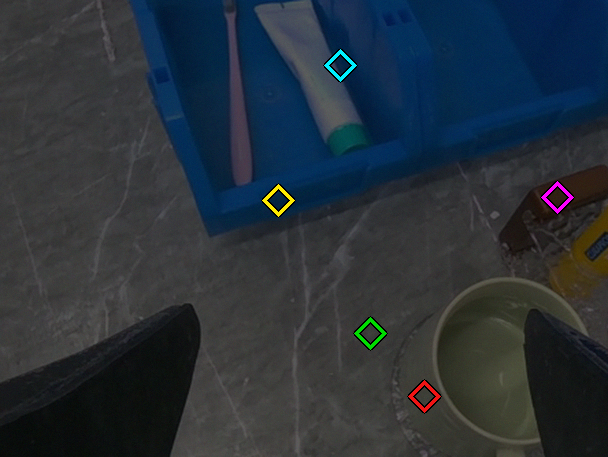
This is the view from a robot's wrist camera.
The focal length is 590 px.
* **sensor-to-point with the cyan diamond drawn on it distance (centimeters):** 47.8
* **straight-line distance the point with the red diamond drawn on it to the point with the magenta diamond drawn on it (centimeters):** 14.8
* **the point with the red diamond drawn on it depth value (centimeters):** 32.5
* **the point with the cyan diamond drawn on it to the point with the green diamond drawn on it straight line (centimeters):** 21.7
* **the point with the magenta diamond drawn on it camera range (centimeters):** 35.4
